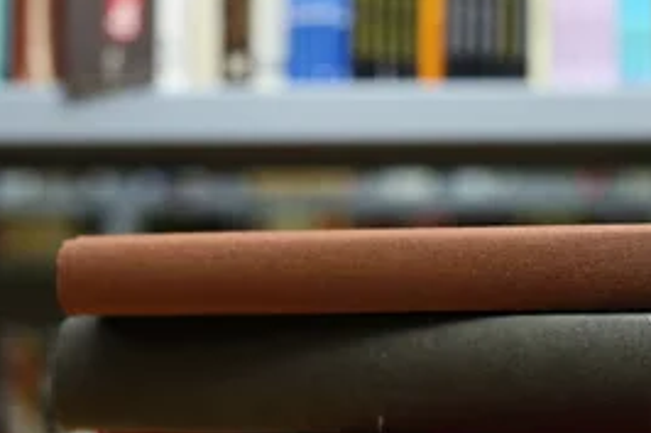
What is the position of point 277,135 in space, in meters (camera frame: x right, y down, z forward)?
(-0.03, -0.05, 0.94)

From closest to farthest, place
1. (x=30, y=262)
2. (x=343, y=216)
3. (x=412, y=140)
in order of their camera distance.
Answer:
(x=412, y=140) < (x=343, y=216) < (x=30, y=262)

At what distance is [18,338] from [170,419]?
224 centimetres

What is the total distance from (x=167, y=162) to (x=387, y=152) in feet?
0.63

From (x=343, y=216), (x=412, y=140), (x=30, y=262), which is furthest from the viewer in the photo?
(x=30, y=262)

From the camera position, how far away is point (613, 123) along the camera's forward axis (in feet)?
3.02

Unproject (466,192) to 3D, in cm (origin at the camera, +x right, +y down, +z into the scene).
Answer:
(29, -5, 317)

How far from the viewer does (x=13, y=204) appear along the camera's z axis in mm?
3346

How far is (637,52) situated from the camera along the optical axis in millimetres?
963

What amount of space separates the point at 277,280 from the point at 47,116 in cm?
48

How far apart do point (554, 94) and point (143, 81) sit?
250mm

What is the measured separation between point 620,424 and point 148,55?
57 cm

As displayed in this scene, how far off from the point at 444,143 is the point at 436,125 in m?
0.03

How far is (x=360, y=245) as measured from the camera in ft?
1.64

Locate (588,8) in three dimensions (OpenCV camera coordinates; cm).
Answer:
(16, -13, 97)

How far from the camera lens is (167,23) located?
0.98m

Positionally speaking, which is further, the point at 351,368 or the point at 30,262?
the point at 30,262

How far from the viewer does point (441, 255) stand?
0.49 meters

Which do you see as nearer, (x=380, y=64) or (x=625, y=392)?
(x=625, y=392)

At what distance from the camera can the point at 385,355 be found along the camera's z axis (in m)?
0.50

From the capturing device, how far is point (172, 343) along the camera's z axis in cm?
55

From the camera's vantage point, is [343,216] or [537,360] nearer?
[537,360]

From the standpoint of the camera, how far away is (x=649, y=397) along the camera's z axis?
1.47 feet
